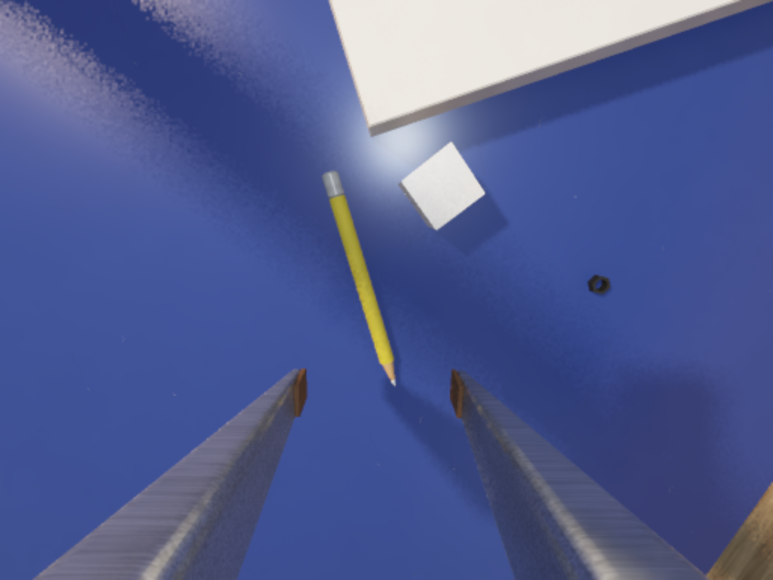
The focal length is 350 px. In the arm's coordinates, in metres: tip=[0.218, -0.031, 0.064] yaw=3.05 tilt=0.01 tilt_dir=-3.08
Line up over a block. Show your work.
Block: at (441, 188)
Where the gripper would land: (378, 344)
Gap right in the image ≈ 0.028 m
Gap up in the image ≈ 0.085 m
Image right, in the arm's axes = (cos(yaw), sin(yaw)) = (cos(3.05), sin(3.05)) = (-0.996, 0.091)
Image up, in the arm's axes = (-sin(yaw), cos(yaw)) = (-0.091, -0.996)
Move = gap right × image right + gap up × image up = 0.028 × (-0.996, 0.091) + 0.085 × (-0.091, -0.996) = (-0.036, -0.082) m
New position = tip + move = (0.218, -0.031) + (-0.036, -0.082) = (0.182, -0.113) m
Length of the move = √((-0.036)² + (-0.082)²) = 0.090 m
Lined up already (within 0.02 m)? 0.090 ≥ 0.02, so no
